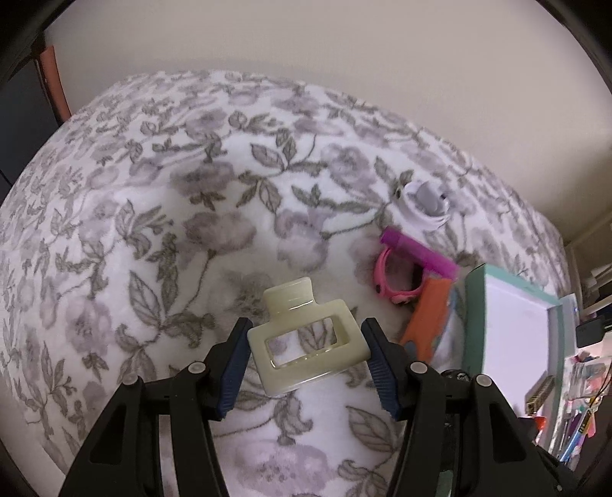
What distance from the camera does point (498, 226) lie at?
256 millimetres

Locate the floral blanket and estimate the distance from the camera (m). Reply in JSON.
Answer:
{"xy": [153, 229], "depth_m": 0.188}

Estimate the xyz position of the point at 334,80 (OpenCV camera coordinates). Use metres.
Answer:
(0.053, -0.327, 0.325)

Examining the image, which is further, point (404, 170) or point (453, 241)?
point (404, 170)

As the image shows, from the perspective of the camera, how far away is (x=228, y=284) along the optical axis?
17.9 cm

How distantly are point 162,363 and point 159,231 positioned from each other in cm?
11.8

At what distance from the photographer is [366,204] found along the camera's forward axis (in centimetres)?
23.0

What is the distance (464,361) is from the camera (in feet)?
0.562

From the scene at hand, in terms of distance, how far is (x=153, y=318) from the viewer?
0.158 m

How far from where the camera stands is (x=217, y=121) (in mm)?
265

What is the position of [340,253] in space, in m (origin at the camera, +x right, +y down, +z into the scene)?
(0.031, -0.008, 0.203)

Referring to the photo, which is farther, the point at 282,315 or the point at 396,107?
the point at 396,107

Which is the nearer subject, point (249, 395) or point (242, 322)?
point (242, 322)

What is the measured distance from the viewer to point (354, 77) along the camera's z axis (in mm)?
309

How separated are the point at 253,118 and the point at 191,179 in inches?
5.23

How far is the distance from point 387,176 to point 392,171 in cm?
1.5

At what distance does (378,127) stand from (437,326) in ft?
0.954

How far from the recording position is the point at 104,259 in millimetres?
168
